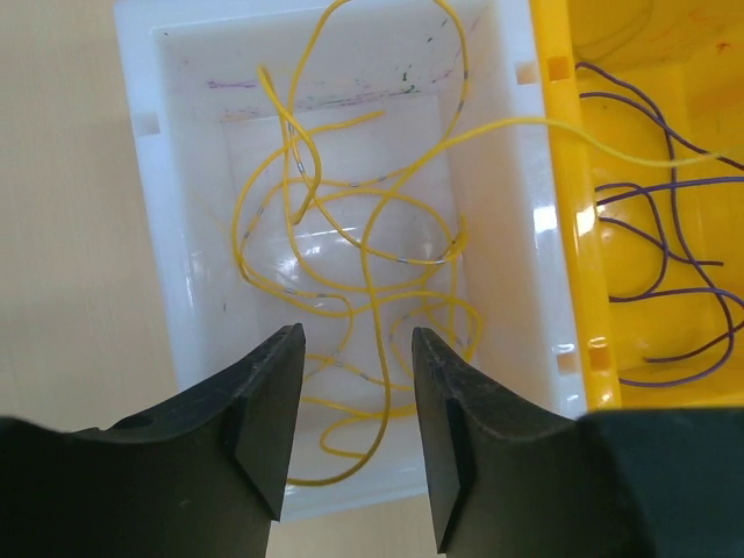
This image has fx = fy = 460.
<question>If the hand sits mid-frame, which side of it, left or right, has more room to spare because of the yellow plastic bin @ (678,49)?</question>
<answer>Left</answer>
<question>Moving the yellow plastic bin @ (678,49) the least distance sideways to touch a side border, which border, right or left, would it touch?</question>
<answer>Right</answer>
